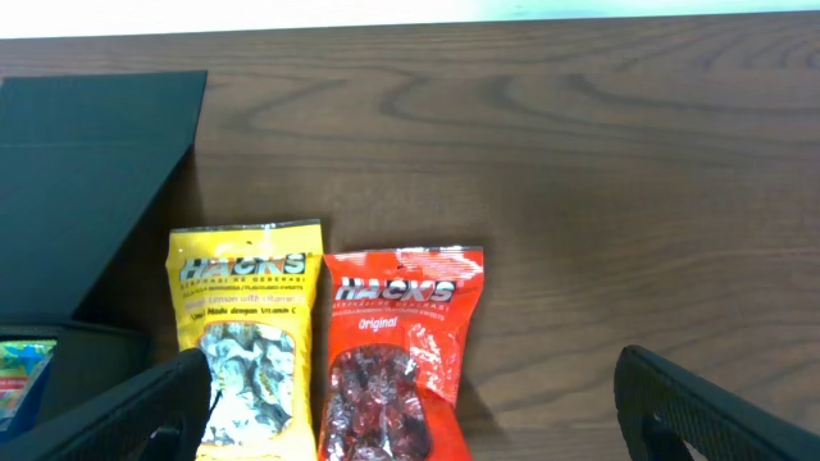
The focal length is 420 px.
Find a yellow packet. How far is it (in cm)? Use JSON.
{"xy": [244, 268], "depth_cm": 29.9}
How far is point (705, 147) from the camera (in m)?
0.341
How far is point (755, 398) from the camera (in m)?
0.279
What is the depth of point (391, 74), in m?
0.380
